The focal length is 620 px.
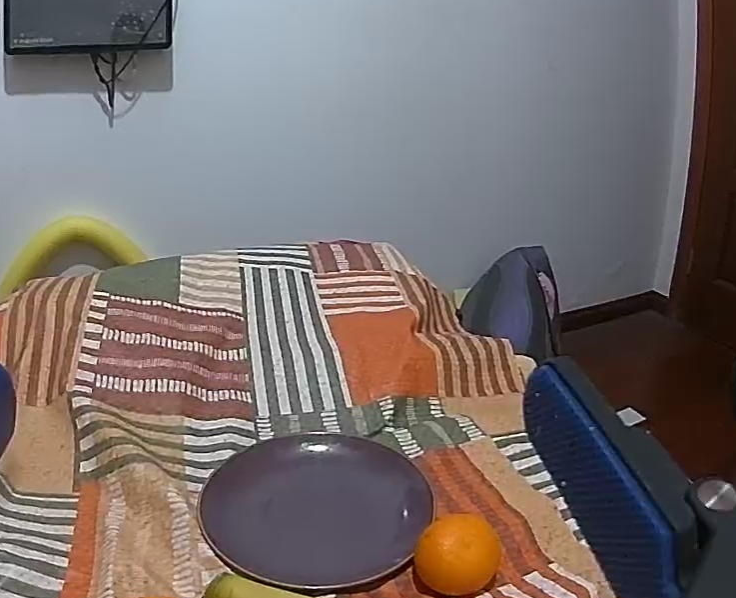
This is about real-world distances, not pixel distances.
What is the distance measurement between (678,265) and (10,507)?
93.51 inches

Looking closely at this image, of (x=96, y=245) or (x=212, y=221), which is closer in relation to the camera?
(x=96, y=245)

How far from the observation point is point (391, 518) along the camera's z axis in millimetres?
490

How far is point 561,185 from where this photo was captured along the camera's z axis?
195.5cm

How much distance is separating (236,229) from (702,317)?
1.767m

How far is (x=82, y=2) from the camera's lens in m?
1.115

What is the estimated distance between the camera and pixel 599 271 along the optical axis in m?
2.183

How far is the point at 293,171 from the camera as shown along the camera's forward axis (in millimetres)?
1551

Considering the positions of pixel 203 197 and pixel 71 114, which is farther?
pixel 203 197

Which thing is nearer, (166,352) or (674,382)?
(166,352)

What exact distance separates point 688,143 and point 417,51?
122.2cm

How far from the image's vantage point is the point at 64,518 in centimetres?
46.2

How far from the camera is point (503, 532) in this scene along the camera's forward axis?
1.545 feet

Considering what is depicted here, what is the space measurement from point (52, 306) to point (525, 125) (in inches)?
60.36

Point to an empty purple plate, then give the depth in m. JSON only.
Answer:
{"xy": [316, 509], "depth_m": 0.505}

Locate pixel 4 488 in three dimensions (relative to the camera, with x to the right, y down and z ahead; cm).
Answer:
(-31.0, 18.4, 46.0)

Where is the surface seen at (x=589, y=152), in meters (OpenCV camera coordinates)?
(0.769, -0.466, 1.963)

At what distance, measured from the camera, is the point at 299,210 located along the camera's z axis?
1597mm
